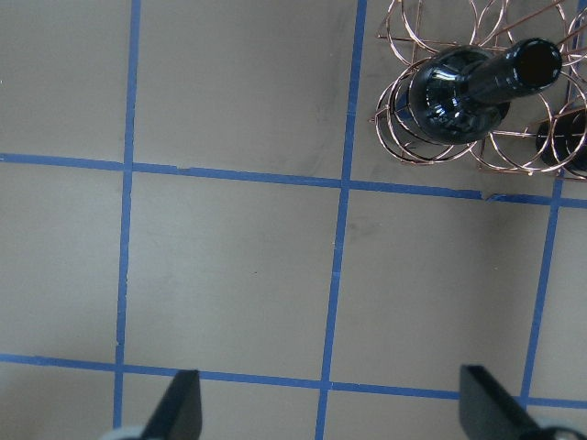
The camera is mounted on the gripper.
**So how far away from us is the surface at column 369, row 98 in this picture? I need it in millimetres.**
468

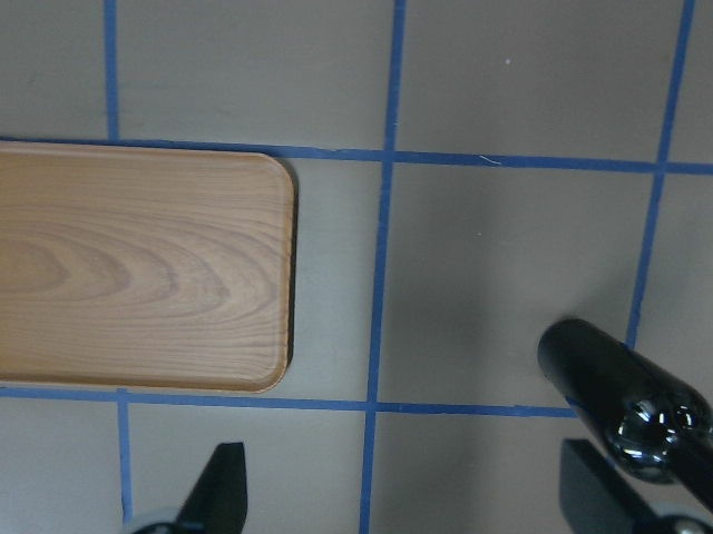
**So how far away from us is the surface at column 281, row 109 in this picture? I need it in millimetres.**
452

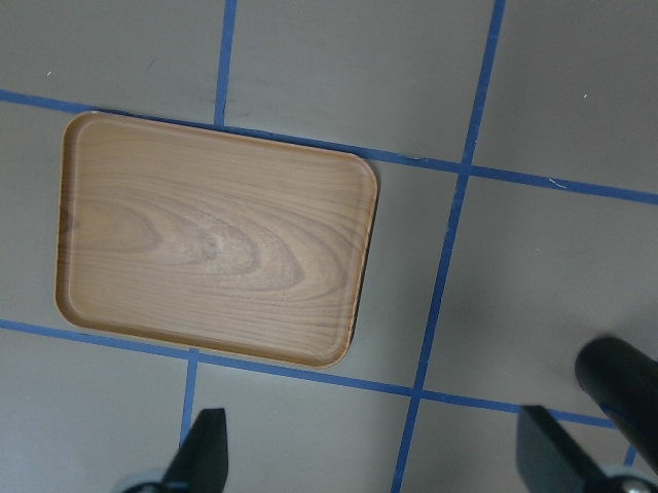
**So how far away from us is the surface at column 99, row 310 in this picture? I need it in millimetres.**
506

